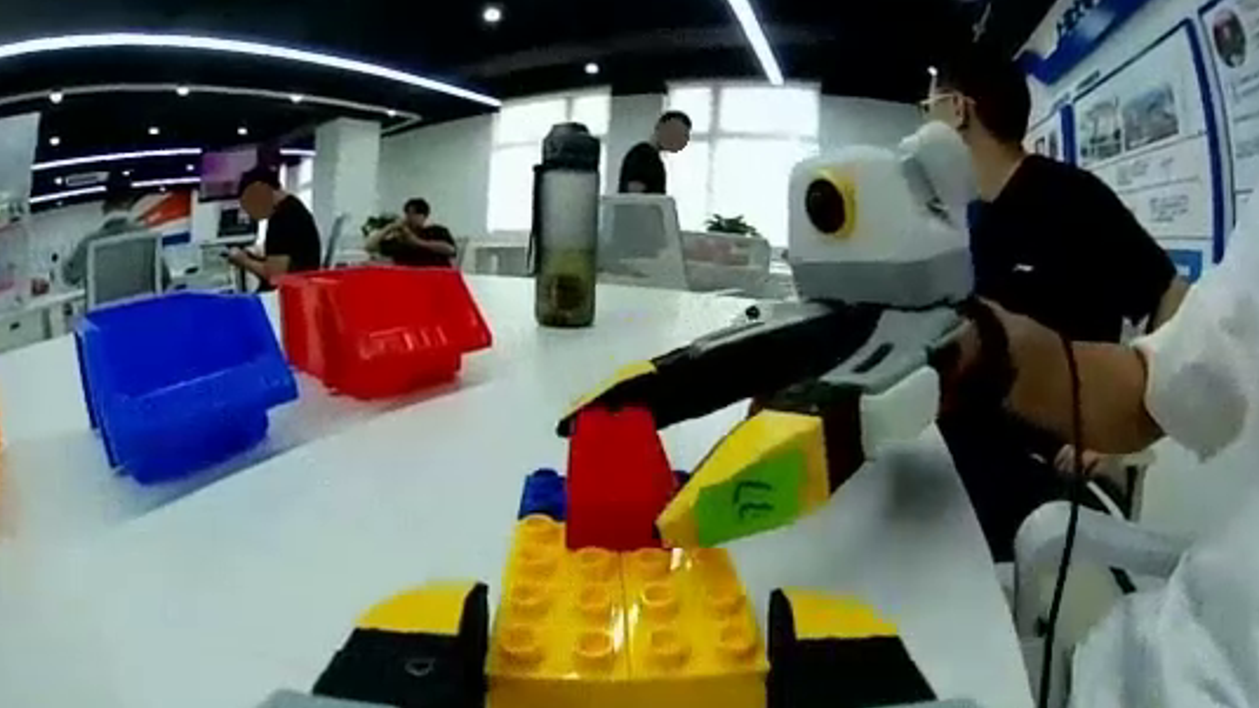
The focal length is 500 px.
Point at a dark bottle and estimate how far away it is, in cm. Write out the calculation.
Pixel: (568, 231)
Edge pixels: (533, 225), (598, 225)
Apparent size = 598 - 533 = 65 px
Physical size ≈ 7.6 cm
Distance = focal length · physical size / apparent size = 500 · 7.6 / 65 = 58.5 cm
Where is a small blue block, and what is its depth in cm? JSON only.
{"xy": [544, 495], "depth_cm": 16.1}
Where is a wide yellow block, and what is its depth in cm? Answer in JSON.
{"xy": [622, 633], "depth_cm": 10.3}
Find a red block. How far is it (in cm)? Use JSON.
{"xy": [613, 478], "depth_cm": 14.2}
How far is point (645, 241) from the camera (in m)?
1.719
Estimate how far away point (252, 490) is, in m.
0.180
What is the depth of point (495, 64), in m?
4.252
